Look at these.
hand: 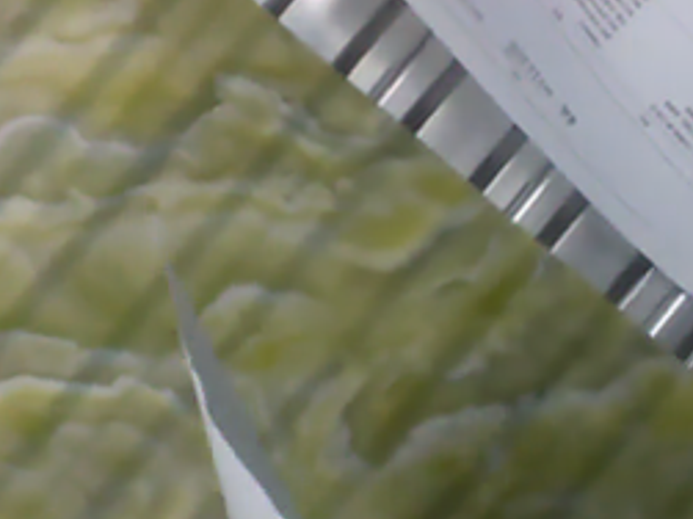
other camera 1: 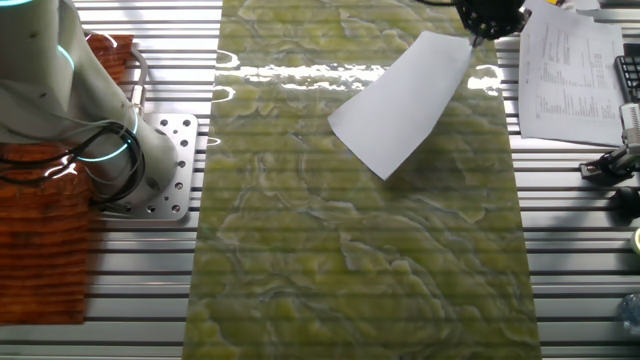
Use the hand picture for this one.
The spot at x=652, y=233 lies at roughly 54.7 centimeters from the camera.
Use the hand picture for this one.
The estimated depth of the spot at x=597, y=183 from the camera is 54.4 centimeters.
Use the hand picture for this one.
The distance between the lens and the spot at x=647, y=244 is 54.7 centimeters.
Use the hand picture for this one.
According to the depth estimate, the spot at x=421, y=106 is 55.1 centimeters from the camera.
